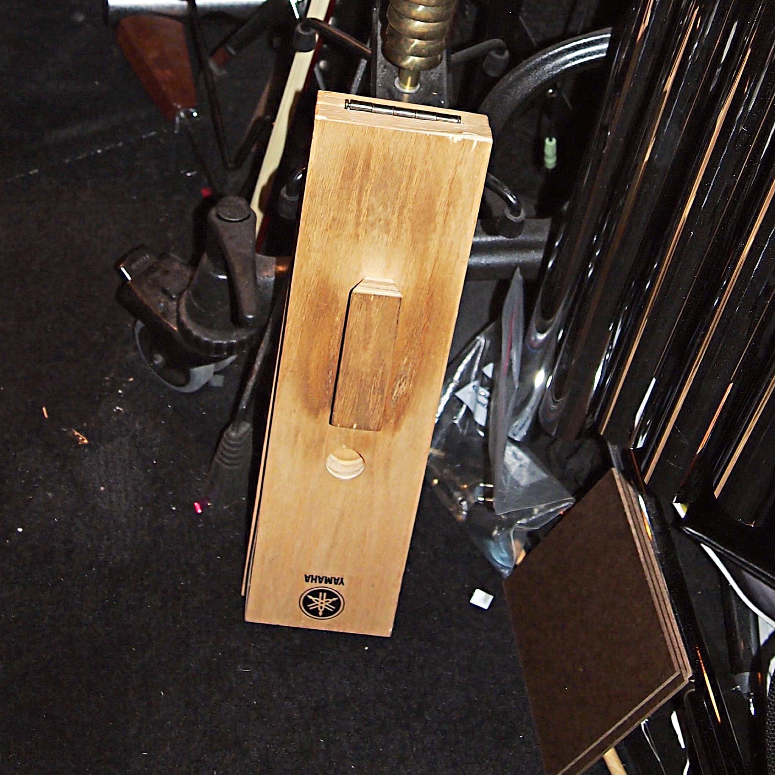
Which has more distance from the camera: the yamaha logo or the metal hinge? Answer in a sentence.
The yamaha logo is further.
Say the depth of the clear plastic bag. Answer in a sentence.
It's about 1.234 metres away.
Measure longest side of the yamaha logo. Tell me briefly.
About 0.035 metres.
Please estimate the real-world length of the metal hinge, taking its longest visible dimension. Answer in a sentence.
It's about 0.074 metres long.
